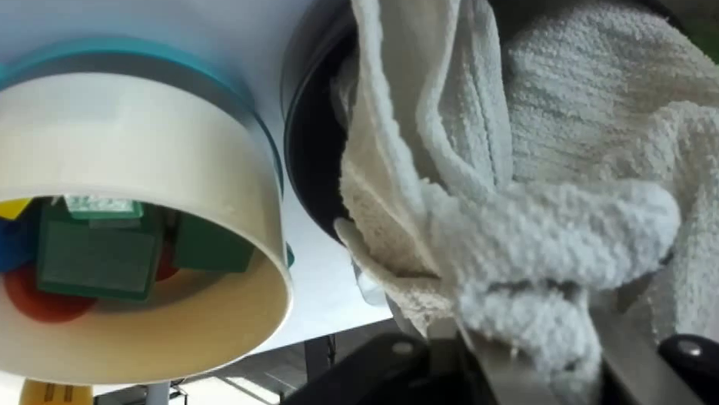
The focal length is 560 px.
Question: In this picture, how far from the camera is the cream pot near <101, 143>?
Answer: about 18.6cm

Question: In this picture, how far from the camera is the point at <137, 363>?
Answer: about 25.2cm

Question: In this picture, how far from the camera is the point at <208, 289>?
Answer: about 26.6cm

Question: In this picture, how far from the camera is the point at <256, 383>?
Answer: about 308.9cm

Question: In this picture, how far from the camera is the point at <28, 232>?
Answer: about 22.7cm

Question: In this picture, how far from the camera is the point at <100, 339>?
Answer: about 25.4cm

